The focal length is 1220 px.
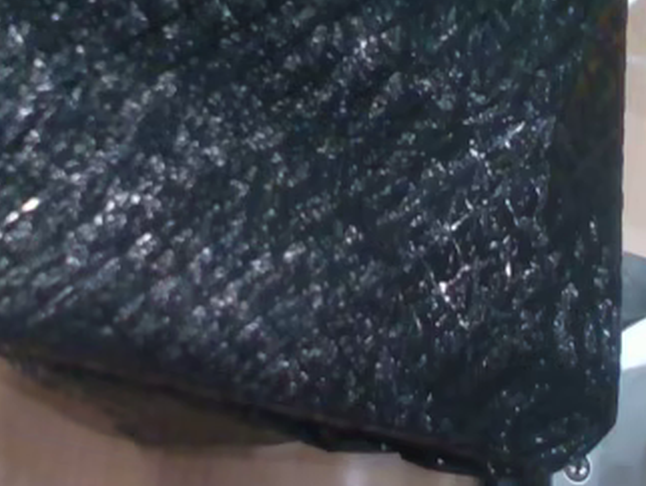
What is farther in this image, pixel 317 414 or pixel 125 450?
pixel 125 450

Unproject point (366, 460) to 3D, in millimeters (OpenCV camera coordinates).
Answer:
(12, 62, 350)

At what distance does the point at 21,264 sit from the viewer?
23.0cm

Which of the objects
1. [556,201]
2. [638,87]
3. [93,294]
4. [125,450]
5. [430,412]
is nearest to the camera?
[93,294]

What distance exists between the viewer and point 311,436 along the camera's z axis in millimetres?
274

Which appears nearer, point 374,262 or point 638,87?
point 374,262

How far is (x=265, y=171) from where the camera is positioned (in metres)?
0.251

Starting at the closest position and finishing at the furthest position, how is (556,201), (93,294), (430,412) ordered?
(93,294) → (430,412) → (556,201)

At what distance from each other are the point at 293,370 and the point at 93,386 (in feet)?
0.229

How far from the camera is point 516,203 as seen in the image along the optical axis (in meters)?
0.276

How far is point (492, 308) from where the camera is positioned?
26.5 cm

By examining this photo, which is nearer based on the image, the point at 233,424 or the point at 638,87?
the point at 233,424

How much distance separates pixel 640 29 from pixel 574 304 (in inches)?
7.06

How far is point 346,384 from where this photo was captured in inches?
9.73

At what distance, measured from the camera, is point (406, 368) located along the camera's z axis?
0.253 meters

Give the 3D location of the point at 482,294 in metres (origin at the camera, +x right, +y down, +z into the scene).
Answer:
(0.034, 0.011, 0.265)

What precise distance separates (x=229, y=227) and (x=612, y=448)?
0.540ft

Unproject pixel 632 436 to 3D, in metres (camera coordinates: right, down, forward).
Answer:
(0.089, 0.056, 0.356)

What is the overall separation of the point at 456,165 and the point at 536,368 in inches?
1.87

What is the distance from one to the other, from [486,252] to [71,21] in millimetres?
100

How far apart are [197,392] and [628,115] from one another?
0.226m

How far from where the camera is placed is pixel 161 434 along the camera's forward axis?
0.316m

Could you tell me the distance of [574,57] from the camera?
29.9 centimetres
